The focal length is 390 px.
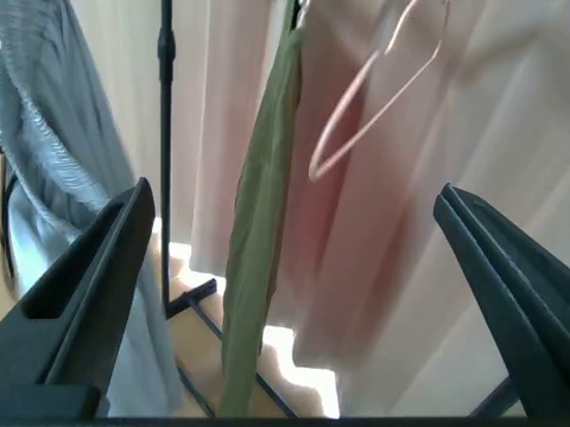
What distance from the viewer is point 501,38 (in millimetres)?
466

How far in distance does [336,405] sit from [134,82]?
38.98 inches

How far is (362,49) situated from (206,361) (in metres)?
0.88

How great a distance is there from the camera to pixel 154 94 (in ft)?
3.29

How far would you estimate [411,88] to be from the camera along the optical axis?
55.0cm

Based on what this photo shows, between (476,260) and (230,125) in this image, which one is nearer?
(476,260)

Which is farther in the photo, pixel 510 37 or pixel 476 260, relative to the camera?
pixel 510 37

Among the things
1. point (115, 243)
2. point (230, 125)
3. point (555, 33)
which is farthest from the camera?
point (230, 125)

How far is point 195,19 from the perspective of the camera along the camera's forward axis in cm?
78.9

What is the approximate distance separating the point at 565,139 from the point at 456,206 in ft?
1.50

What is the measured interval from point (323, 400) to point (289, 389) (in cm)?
9.1

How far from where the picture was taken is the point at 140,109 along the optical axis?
41.00 inches

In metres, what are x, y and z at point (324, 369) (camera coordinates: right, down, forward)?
(0.107, 0.424, 1.036)

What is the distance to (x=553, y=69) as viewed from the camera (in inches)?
17.67

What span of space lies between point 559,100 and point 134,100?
94.7 centimetres

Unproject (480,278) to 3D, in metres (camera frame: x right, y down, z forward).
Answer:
(0.056, 0.019, 0.111)

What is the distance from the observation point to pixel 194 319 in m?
1.14

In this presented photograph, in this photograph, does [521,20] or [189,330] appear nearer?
[521,20]

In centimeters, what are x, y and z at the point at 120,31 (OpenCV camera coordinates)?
(-39.9, -44.2, 90.0)

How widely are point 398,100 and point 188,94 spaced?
54.1cm

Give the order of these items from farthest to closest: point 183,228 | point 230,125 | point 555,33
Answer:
point 183,228
point 230,125
point 555,33

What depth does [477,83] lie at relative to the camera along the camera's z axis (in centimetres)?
50.5

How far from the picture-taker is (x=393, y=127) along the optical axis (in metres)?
0.60
